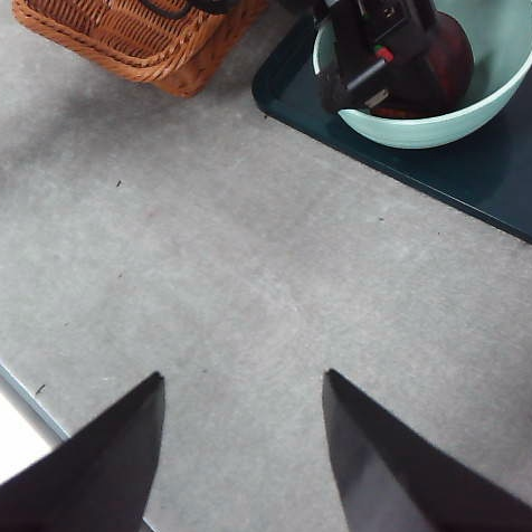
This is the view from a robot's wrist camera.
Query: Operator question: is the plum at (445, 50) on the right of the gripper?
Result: yep
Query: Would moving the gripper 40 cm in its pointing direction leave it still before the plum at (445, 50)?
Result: nope
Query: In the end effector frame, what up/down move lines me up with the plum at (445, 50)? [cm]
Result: up 8.2
